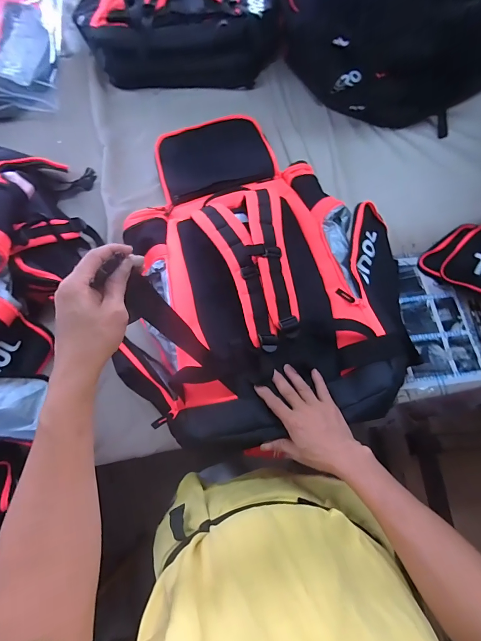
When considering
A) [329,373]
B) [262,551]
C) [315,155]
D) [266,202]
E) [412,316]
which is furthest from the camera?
[315,155]

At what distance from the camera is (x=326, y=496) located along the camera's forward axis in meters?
0.516

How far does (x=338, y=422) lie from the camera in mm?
503

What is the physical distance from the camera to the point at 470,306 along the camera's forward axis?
70.9cm

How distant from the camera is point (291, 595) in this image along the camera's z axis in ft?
0.915

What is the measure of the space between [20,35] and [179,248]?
0.858 metres

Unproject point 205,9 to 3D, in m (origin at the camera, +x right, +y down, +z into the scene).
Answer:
(-0.086, -0.759, 0.811)

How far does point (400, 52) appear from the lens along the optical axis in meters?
0.740

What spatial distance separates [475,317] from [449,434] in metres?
0.662

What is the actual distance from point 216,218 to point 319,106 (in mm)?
543

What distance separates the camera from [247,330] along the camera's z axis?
1.840ft

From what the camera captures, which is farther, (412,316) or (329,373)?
(412,316)

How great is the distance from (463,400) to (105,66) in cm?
155.4

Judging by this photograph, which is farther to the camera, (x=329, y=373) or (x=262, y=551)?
(x=329, y=373)

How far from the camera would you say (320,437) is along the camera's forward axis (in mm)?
473

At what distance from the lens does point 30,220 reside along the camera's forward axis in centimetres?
67.5

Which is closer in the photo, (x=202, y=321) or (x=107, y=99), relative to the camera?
(x=202, y=321)

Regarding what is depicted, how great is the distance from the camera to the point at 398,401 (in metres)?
0.662

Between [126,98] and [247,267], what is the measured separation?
745 millimetres

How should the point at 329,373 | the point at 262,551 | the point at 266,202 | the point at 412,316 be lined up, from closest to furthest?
the point at 262,551
the point at 329,373
the point at 266,202
the point at 412,316

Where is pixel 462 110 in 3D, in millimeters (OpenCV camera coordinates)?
(602, -569, 900)

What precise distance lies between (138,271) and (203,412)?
23.3cm

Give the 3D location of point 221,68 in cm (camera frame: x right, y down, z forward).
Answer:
(-4.9, -65.2, 86.1)
